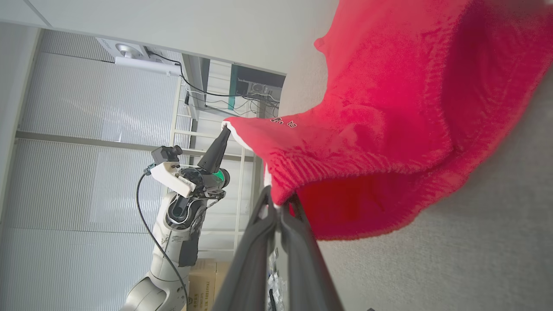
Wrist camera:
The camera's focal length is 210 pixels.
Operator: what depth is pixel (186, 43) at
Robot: 88.2 cm
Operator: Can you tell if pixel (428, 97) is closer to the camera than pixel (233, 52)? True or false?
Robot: true
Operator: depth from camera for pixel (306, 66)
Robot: 47.4 cm
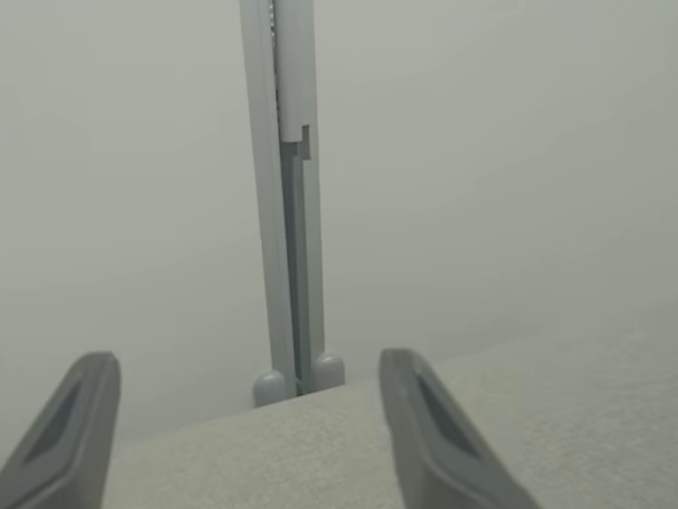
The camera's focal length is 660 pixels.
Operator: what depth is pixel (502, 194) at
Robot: 77.8 cm
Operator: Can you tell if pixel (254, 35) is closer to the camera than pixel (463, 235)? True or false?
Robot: true
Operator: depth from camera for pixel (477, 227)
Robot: 77.8 cm
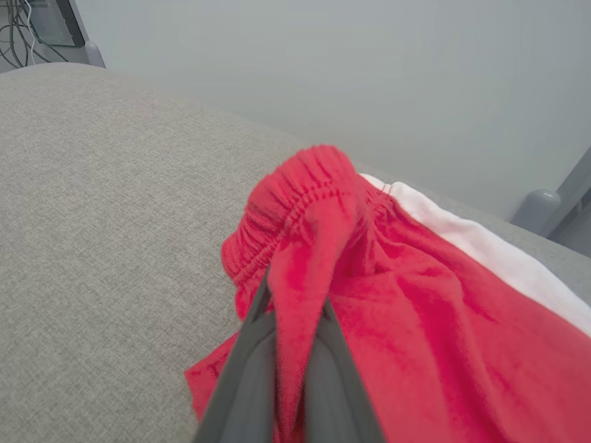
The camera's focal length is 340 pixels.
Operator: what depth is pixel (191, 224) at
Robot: 20.8 cm
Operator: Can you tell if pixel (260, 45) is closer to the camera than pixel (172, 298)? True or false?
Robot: false
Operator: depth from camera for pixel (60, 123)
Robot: 28.4 cm
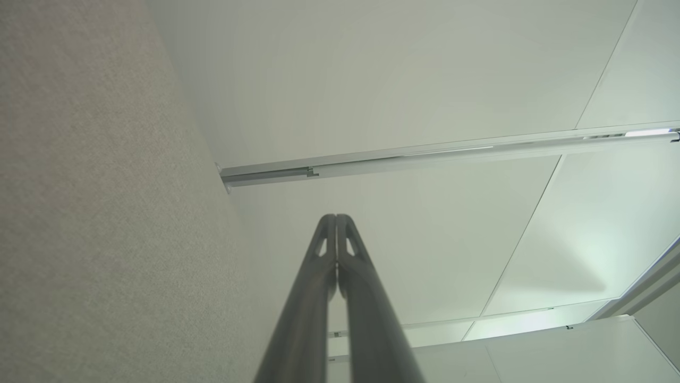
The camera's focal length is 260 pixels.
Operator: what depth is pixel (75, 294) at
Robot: 13.8 cm
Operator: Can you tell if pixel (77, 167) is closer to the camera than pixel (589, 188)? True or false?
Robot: true
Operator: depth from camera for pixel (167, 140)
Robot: 23.7 cm
